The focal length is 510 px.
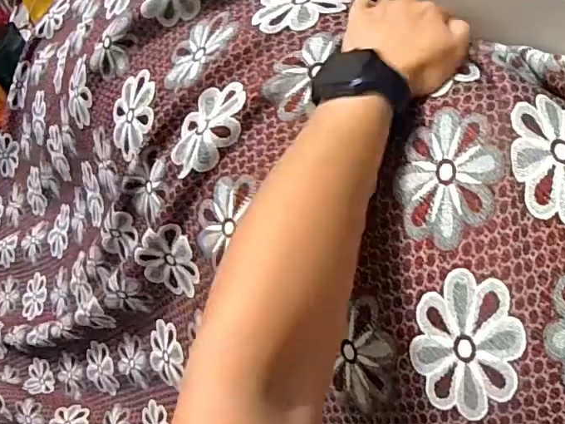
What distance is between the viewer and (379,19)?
0.368m

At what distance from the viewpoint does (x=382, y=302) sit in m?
0.324

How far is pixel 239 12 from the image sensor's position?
0.451 meters

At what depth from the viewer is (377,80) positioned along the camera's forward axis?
31.4 cm

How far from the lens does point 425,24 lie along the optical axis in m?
0.349

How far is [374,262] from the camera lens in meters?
0.330

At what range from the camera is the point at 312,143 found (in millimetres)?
282

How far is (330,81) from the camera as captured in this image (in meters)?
0.321

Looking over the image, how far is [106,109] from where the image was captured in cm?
55.2
